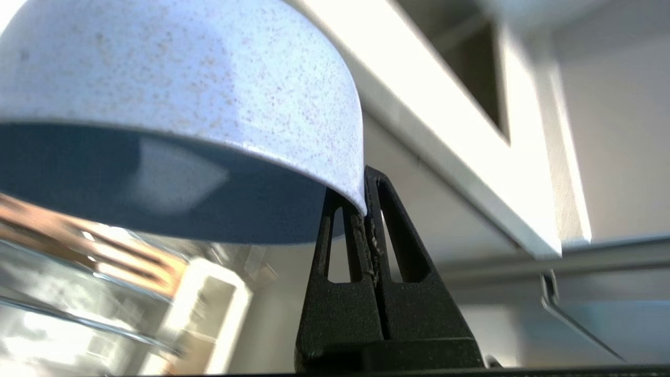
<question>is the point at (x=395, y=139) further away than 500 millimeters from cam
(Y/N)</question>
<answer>N.</answer>
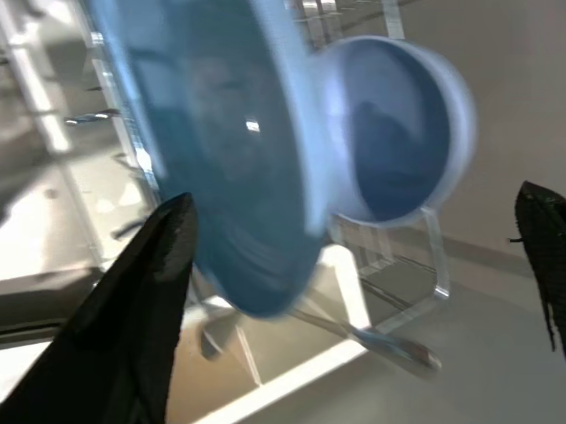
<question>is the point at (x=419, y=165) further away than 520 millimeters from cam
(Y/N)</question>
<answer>N.</answer>
